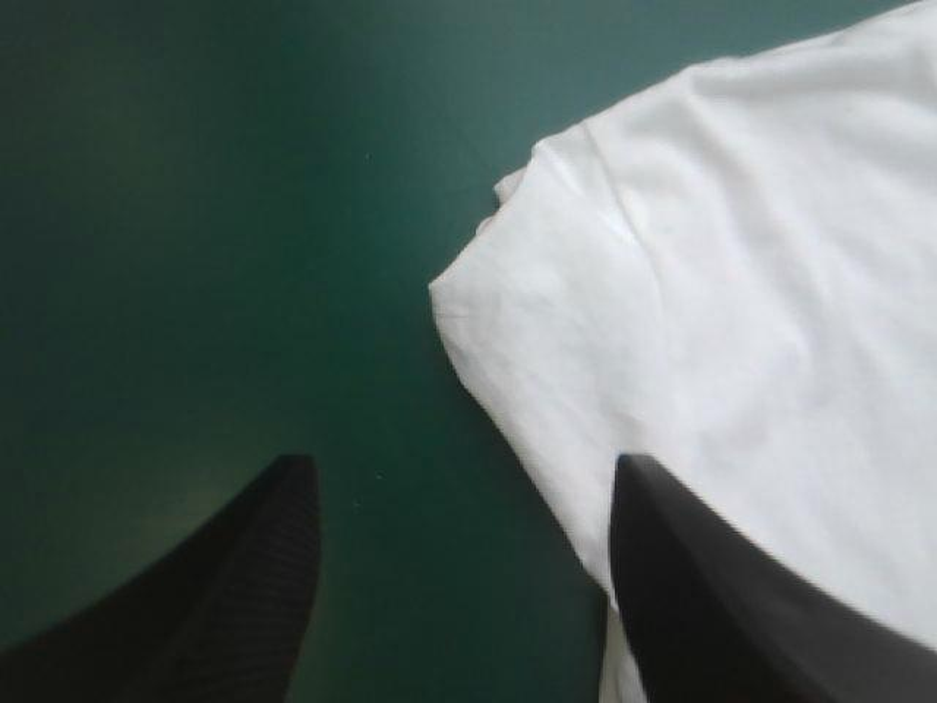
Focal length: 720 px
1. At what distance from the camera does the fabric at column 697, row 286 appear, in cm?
27.9 cm
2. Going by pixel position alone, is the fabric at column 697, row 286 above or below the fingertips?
above
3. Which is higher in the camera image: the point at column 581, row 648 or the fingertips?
the fingertips
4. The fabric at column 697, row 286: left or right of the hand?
right
